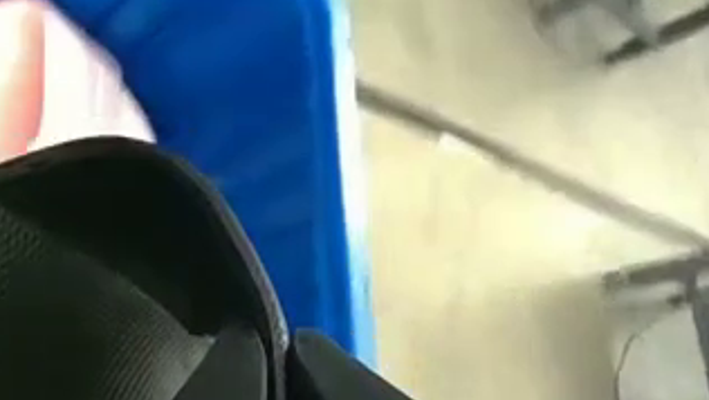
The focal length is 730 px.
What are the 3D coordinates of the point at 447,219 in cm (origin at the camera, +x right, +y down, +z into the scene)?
(28.4, 6.3, 243.0)

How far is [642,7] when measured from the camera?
3592 mm

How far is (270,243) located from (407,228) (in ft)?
6.253

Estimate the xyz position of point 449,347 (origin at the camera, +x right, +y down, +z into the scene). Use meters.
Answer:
(0.272, 0.438, 2.238)

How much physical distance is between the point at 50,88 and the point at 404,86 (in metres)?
2.182

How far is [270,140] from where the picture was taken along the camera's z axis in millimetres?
385

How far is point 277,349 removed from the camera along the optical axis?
0.316ft

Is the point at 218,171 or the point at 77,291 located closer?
the point at 77,291

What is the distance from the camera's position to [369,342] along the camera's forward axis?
332 mm

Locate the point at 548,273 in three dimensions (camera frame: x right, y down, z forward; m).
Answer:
(0.679, 0.266, 2.787)

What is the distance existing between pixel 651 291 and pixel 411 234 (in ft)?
4.196

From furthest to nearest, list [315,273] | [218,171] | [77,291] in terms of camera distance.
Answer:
[218,171] → [315,273] → [77,291]

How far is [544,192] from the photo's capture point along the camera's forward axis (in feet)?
9.649

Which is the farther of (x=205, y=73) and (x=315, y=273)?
(x=205, y=73)

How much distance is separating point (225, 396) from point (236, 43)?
0.357 metres

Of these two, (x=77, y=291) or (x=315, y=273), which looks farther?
(x=315, y=273)

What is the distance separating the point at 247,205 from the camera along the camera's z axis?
1.261ft

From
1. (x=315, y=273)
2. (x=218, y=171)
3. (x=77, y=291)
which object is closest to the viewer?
(x=77, y=291)

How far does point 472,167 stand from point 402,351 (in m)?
0.805

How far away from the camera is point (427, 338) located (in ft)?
7.131

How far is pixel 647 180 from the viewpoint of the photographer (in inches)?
144.88

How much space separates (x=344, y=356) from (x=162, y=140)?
38.3 centimetres

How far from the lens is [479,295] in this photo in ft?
7.963
